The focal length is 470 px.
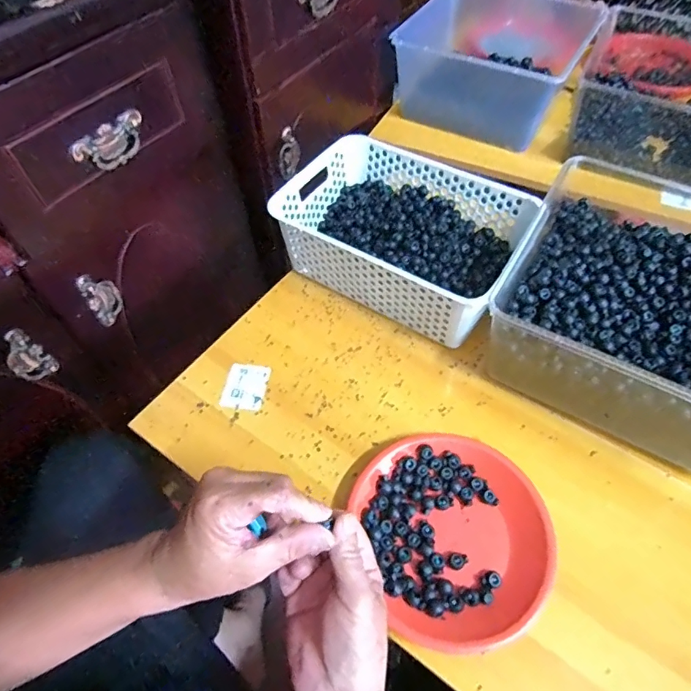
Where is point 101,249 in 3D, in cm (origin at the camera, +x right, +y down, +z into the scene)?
(-31.0, -12.3, 59.8)

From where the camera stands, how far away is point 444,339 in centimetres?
58.4

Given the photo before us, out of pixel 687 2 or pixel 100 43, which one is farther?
pixel 687 2

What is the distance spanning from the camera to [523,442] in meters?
0.534

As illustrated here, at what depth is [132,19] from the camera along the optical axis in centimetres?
47.1

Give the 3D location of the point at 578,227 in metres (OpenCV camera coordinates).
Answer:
(0.300, -0.152, 0.605)

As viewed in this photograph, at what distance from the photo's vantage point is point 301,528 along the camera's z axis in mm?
331

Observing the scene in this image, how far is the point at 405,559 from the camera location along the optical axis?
453 mm

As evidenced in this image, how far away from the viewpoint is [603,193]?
0.750 m

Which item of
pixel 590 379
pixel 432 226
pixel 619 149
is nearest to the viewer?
pixel 590 379

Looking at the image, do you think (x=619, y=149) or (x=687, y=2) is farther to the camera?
(x=687, y=2)

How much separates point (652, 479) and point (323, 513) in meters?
0.378

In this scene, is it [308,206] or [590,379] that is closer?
[590,379]

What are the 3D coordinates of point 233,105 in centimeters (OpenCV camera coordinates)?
(-14.8, -31.7, 62.1)

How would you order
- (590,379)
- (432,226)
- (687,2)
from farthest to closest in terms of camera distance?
(687,2), (432,226), (590,379)

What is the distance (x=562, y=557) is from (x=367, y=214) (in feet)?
1.618

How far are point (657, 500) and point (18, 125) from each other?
731 millimetres

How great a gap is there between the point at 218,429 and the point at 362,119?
63.9cm

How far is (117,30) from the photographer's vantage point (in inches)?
18.35

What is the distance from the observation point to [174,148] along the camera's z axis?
23.38 inches

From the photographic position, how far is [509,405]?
1.816 feet

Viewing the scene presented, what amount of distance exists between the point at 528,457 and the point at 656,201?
0.522 meters

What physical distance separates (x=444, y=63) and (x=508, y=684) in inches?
33.35
